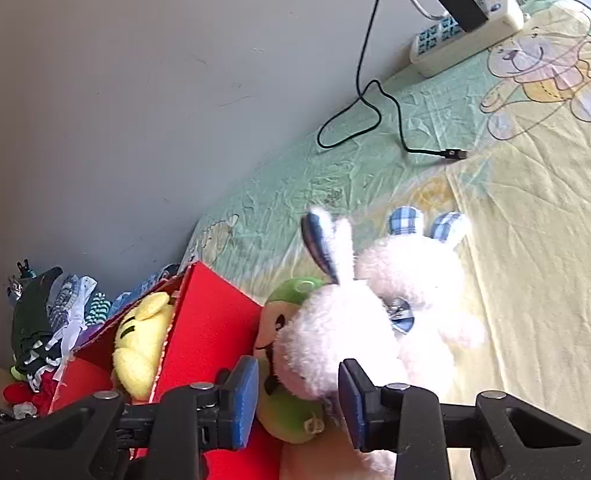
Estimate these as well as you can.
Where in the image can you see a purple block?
Not in this picture
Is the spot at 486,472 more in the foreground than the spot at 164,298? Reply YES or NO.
YES
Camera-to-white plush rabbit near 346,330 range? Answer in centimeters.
23.1
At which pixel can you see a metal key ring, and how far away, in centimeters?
No metal key ring visible
